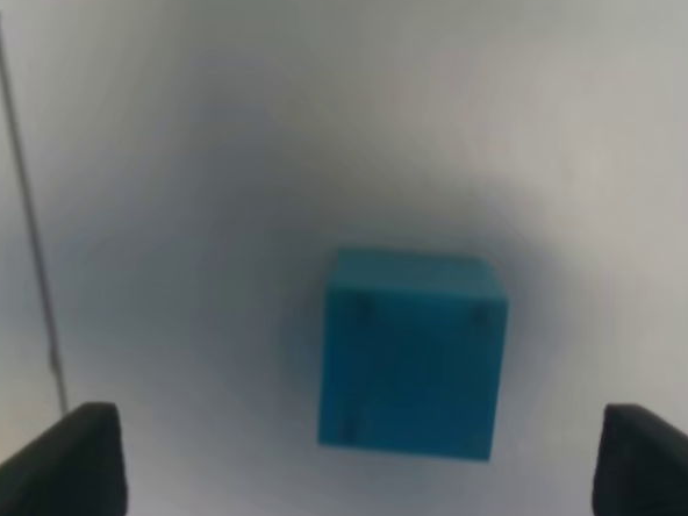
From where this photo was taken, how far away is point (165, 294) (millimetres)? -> 197
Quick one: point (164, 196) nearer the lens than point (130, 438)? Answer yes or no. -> yes
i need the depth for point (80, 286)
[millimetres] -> 197
